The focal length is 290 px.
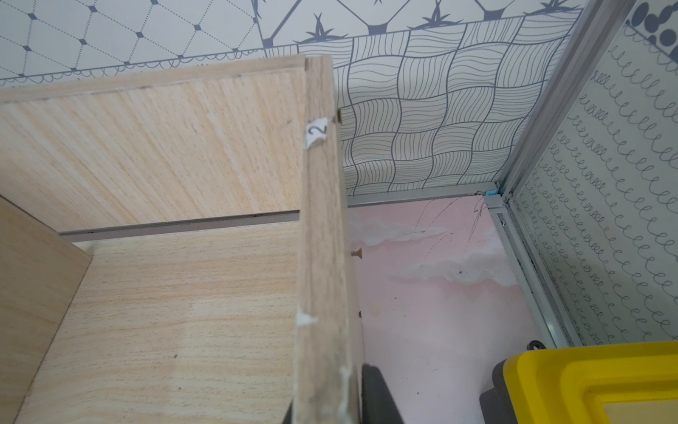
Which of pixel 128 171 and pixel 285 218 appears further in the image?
pixel 285 218

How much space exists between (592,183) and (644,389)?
26.8 cm

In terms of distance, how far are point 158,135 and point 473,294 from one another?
0.434m

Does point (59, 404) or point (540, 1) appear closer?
point (59, 404)

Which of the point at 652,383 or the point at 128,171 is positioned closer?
the point at 128,171

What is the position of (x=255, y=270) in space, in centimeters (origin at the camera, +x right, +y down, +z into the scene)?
(-5.6, 3.7, 19.0)

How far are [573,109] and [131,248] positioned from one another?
1.783 feet

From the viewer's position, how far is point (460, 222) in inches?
19.67

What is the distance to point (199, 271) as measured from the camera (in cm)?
19.6

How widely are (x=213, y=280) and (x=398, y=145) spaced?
0.370m

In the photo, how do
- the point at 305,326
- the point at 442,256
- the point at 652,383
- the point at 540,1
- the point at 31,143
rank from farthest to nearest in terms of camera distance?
1. the point at 442,256
2. the point at 540,1
3. the point at 652,383
4. the point at 31,143
5. the point at 305,326

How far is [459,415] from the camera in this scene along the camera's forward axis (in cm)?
34.1

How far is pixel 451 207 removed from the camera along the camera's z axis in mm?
518

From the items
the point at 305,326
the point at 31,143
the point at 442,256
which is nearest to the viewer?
the point at 305,326

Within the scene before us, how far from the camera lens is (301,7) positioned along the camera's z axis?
1.072 feet

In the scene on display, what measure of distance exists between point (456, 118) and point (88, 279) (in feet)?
1.546

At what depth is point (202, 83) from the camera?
5.06 inches

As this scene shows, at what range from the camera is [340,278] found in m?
0.075

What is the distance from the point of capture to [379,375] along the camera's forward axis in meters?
0.078

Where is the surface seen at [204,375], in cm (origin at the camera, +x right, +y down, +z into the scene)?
(-7.8, 8.8, 16.1)

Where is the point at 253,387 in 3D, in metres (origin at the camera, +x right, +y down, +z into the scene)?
(-0.047, 0.091, 0.155)

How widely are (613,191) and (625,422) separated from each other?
0.266 metres

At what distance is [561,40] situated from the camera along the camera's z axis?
1.205ft
